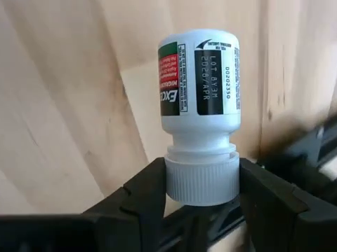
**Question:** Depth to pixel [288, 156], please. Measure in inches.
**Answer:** 10.4 in, roughly.

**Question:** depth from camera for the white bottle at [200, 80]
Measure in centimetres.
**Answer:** Approximately 8.4 cm.

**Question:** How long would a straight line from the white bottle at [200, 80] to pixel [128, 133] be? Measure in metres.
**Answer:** They're about 0.110 m apart.

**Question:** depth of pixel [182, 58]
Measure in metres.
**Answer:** About 0.085 m from the camera.

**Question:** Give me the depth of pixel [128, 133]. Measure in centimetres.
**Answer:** Pixel [128, 133] sits about 18.2 cm away.

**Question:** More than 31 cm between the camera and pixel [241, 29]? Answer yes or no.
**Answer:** No.

